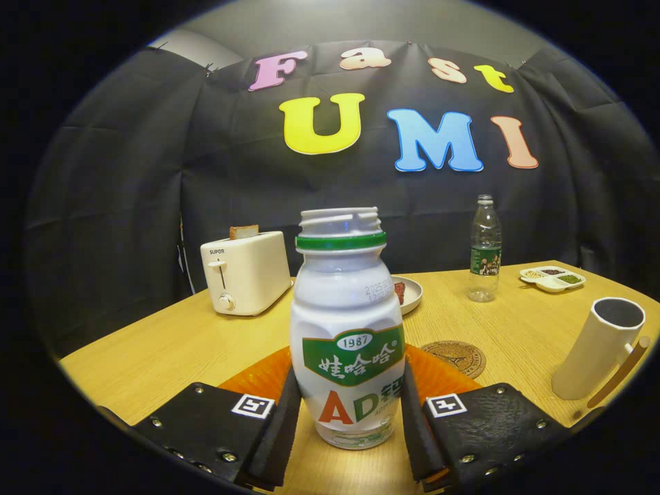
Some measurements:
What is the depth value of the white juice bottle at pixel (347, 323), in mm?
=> 80mm
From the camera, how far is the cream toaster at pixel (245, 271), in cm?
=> 36.8cm
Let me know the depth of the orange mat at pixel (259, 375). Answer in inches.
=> 3.6in
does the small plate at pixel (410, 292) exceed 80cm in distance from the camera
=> no
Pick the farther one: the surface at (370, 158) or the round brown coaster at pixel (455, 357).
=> the surface at (370, 158)
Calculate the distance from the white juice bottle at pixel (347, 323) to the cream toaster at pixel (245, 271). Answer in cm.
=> 32.6cm
